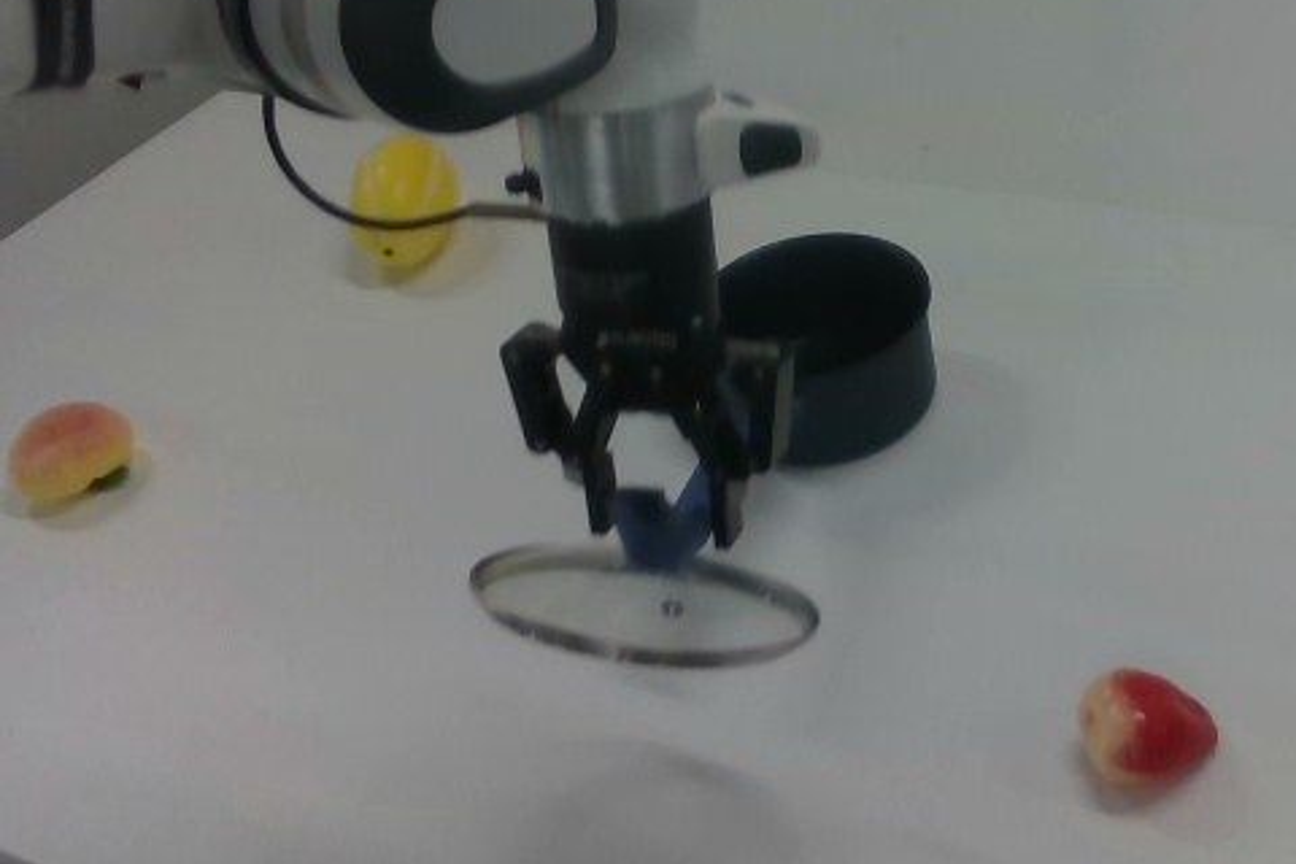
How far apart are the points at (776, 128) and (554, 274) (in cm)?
11.9
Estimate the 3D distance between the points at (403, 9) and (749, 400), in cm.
24.6
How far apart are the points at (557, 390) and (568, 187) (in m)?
0.140
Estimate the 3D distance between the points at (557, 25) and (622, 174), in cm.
8.4
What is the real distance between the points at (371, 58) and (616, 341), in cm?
20.5
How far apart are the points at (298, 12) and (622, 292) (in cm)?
18.3
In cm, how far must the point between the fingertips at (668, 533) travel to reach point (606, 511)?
3.2
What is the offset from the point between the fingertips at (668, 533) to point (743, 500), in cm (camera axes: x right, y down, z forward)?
3.9, -1.9, -2.1
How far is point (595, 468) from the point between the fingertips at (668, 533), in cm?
4.9
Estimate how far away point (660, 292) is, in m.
0.720
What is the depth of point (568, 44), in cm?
63.3
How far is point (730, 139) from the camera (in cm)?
71.6
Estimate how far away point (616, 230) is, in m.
0.727
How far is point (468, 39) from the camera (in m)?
0.605
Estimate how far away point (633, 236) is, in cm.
71.1
